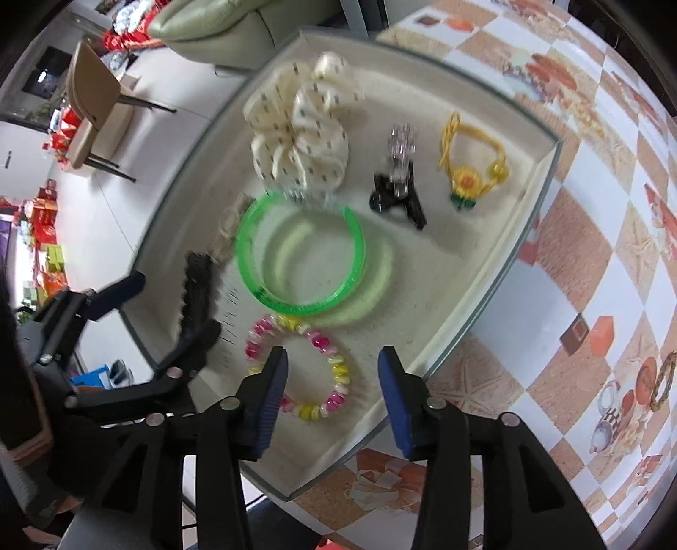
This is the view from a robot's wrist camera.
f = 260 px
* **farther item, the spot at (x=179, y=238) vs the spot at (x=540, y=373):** The spot at (x=179, y=238)
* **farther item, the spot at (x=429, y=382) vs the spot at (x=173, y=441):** The spot at (x=429, y=382)
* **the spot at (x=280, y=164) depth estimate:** 14.5 cm
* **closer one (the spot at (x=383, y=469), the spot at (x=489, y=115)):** The spot at (x=489, y=115)
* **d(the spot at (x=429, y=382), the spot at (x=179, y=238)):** 22.0 cm
